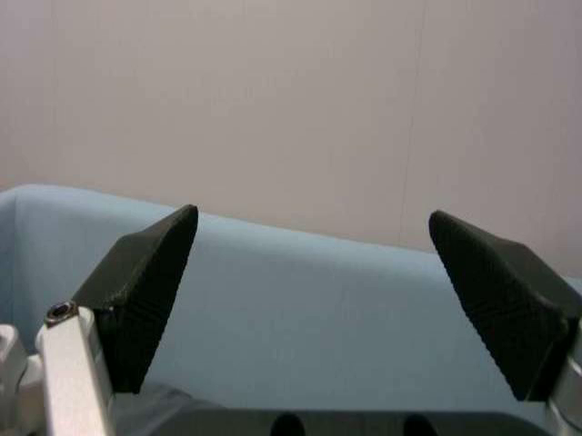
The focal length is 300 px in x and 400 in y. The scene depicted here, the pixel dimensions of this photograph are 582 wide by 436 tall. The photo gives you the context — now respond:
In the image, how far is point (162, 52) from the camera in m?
0.862

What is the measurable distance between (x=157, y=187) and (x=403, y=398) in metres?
0.816

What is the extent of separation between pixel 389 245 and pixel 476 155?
0.269m

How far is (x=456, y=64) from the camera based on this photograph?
0.714m

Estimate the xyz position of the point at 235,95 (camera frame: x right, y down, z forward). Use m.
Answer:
(-0.148, -0.263, 0.836)

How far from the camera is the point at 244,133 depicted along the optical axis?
84.6 cm

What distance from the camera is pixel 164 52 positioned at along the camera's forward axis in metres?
0.861

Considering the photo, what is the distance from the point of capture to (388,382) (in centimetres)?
69.9

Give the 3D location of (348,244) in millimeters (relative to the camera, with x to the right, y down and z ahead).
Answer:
(151, 47, 739)

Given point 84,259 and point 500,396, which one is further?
point 84,259

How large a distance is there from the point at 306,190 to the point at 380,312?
313 mm

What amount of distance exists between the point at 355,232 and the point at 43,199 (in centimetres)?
93.1

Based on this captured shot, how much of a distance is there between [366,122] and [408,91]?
11.8 centimetres

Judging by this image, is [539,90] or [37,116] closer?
[539,90]

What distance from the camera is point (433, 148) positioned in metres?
0.749

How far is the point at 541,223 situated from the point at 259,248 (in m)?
0.692

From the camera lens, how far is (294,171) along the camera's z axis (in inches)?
32.77

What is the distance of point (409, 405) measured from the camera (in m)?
0.689

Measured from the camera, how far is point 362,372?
2.335ft

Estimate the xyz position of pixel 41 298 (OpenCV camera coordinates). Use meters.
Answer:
(-0.770, 0.185, 0.914)
